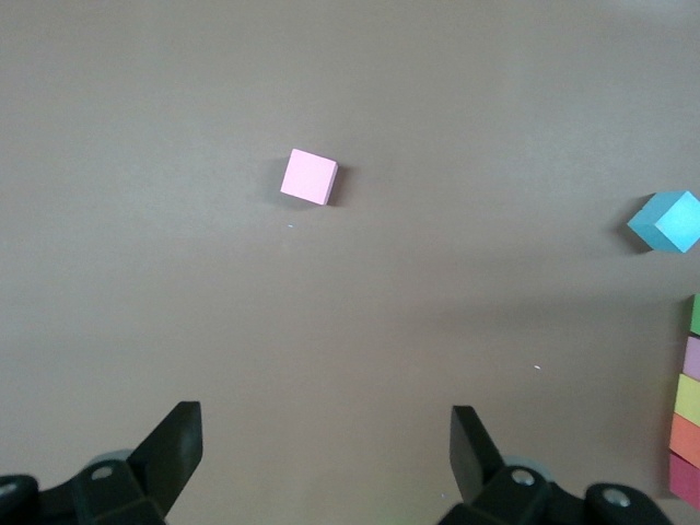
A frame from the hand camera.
camera depth of the spot at pixel column 159, row 138: 622 mm
camera depth of the spot at pixel column 236, row 198: 631 mm
camera depth of the spot at pixel column 536, row 445: 668 mm
camera depth of the spot at pixel column 94, row 486: 99 mm
camera depth of the spot at pixel column 440, row 405: 663 mm
camera depth of the spot at pixel column 357, row 238: 635 mm
